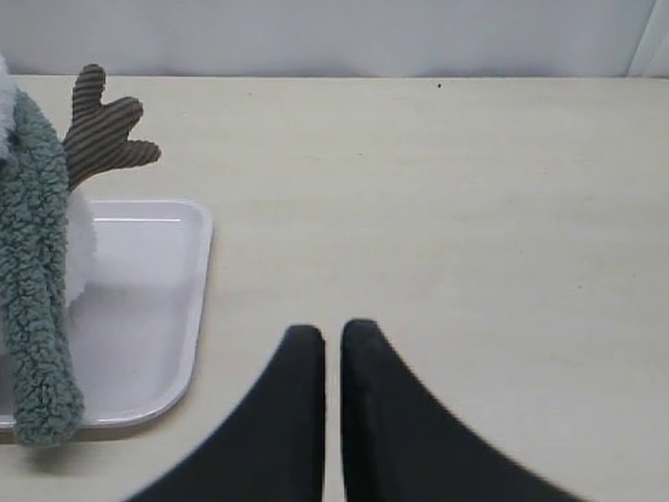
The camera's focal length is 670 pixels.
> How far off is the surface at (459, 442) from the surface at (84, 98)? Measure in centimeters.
That's roughly 32.1 centimeters.
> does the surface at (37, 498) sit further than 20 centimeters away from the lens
yes
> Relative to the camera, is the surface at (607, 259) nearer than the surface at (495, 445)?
no
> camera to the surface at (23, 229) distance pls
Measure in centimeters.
30.1 centimeters from the camera.
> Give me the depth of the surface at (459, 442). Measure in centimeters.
Close to 7.8 centimeters.
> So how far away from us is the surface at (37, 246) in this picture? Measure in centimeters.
Approximately 30.5 centimeters.
